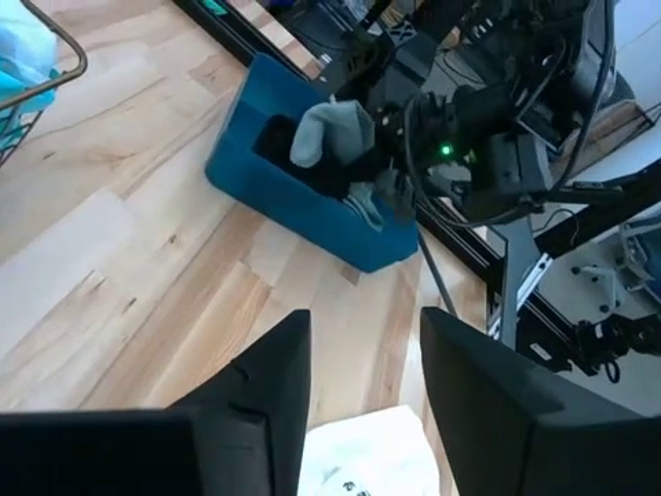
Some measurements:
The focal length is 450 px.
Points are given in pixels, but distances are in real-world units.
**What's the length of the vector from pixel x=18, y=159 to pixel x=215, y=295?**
roughly 7.4 in

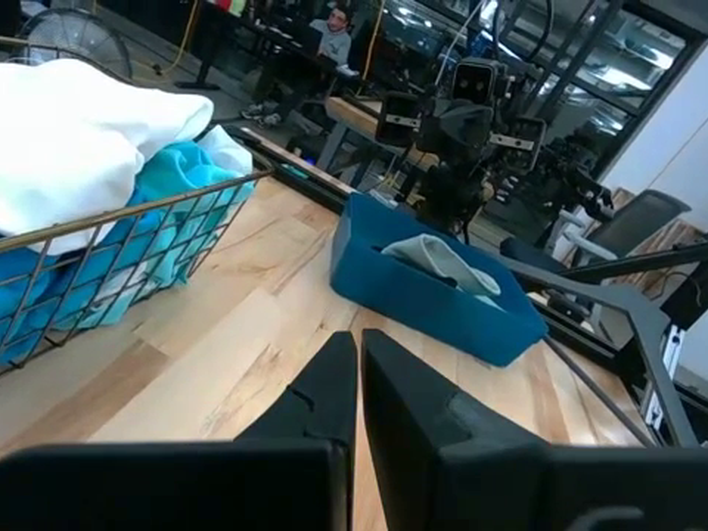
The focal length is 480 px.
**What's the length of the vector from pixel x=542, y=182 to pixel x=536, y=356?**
roughly 72.6 in

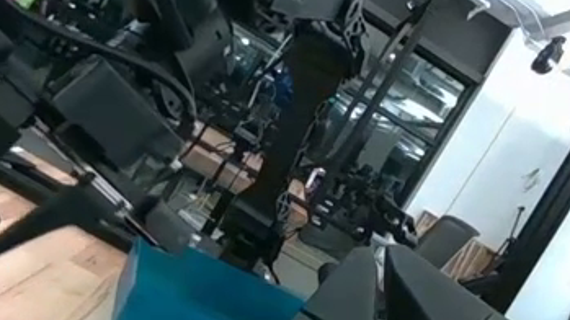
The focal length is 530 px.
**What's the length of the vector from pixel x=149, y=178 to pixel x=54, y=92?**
roughly 2.7 in

